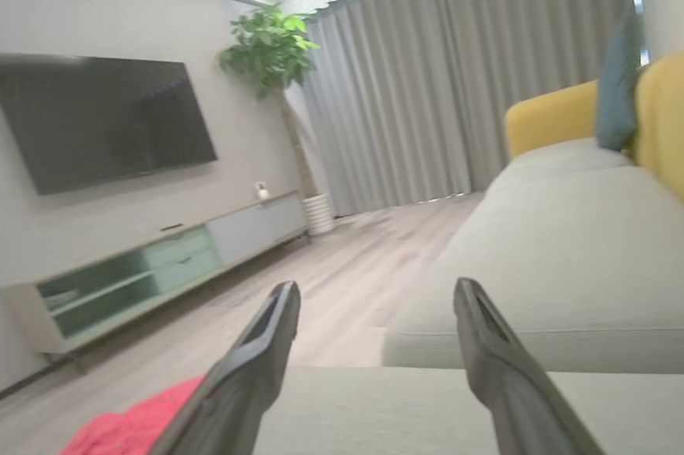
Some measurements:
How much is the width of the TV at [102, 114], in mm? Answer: 738 millimeters
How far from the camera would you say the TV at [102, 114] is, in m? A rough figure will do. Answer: 2.26 meters
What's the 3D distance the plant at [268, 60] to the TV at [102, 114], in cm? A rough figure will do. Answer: 154 centimeters
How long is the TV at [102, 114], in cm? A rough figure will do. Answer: 120 centimeters
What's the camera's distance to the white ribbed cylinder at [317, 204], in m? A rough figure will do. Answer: 3.61 meters
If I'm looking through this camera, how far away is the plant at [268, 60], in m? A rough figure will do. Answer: 3.31 meters
